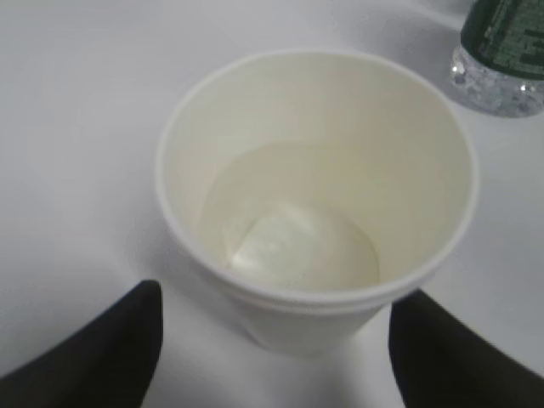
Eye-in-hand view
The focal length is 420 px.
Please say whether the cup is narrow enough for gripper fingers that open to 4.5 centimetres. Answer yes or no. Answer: no
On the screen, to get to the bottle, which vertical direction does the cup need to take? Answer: up
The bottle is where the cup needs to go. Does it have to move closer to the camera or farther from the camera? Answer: farther
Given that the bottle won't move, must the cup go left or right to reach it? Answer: right
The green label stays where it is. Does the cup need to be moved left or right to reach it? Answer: right
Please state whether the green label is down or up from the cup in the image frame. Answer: up
